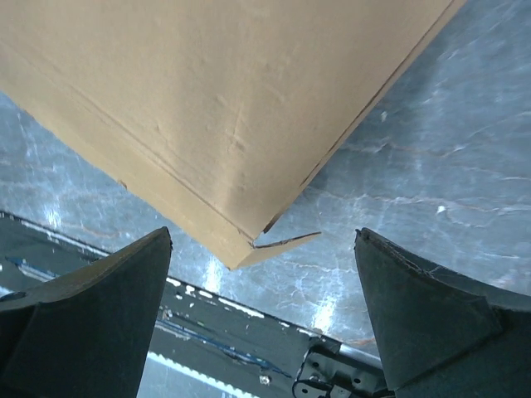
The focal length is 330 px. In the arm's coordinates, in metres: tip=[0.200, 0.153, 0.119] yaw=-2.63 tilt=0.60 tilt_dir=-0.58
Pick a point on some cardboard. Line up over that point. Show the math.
Cardboard: at (212, 105)
Going straight down, the gripper lands at: (279, 210)
Offset right in the picture ≈ -0.037 m
Offset up in the picture ≈ 0.055 m
Picture right, in the arm's axes = (cos(yaw), sin(yaw)) = (cos(-2.63), sin(-2.63)) = (-0.872, -0.490)
Picture up, in the arm's axes = (-sin(yaw), cos(yaw)) = (0.490, -0.872)
Move = offset right × picture right + offset up × picture up = -0.037 × (-0.872, -0.490) + 0.055 × (0.490, -0.872) = (0.059, -0.030) m
Goal = tip + move = (0.200, 0.153) + (0.059, -0.030) = (0.259, 0.123) m
Length of the move = √(0.059² + (-0.030)²) = 0.066 m
Lined up already (within 0.02 m)? 0.066 ≥ 0.02, so no
